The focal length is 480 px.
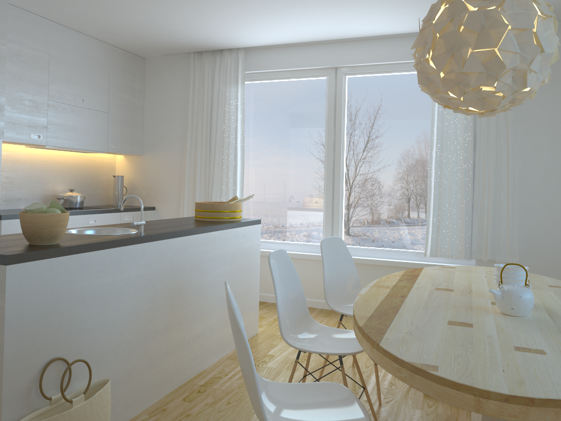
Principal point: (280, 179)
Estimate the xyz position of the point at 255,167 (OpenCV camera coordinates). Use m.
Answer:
(-0.28, -0.14, 5.32)

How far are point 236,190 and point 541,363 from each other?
13.0 feet

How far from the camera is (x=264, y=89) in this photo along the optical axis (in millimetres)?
5297

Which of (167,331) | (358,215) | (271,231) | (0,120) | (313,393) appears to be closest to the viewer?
(313,393)

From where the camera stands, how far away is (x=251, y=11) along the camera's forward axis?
4100mm

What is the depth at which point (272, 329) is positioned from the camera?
417cm

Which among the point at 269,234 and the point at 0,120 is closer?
the point at 0,120

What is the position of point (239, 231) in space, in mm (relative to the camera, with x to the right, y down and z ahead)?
(-314, 388, 3679)

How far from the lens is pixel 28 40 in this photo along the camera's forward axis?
13.9ft

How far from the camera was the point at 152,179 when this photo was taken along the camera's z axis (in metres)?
5.70

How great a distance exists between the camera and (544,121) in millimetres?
4228

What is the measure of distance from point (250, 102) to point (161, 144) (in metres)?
1.18

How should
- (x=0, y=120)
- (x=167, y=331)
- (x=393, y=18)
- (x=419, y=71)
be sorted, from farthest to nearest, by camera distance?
1. (x=393, y=18)
2. (x=0, y=120)
3. (x=167, y=331)
4. (x=419, y=71)

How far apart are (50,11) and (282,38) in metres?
2.11

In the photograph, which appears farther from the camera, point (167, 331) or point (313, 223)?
point (313, 223)

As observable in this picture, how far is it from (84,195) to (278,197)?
6.67ft

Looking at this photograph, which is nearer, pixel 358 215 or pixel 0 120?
pixel 0 120

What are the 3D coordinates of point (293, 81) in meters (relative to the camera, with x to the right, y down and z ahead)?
(0.14, -1.05, 5.18)

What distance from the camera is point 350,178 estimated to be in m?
4.93

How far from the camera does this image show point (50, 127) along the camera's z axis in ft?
14.7

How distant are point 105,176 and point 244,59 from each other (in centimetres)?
215

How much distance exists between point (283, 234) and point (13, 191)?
105 inches

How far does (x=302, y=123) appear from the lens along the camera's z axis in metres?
5.13
